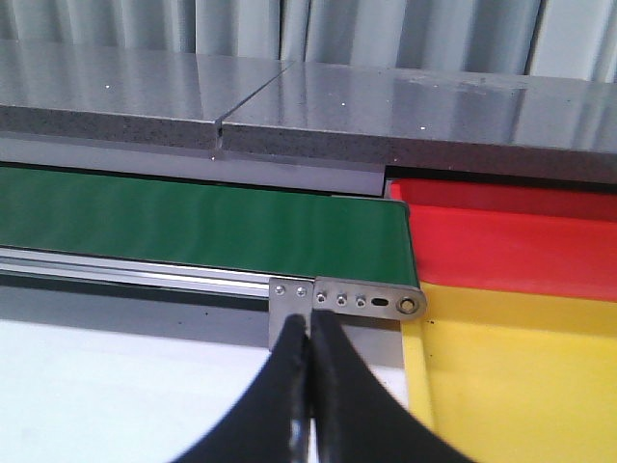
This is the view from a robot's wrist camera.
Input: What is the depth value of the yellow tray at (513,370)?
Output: ~36.0cm.
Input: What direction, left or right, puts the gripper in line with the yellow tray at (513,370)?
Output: Right.
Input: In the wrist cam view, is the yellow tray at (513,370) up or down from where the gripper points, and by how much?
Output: Down by 16.1cm.
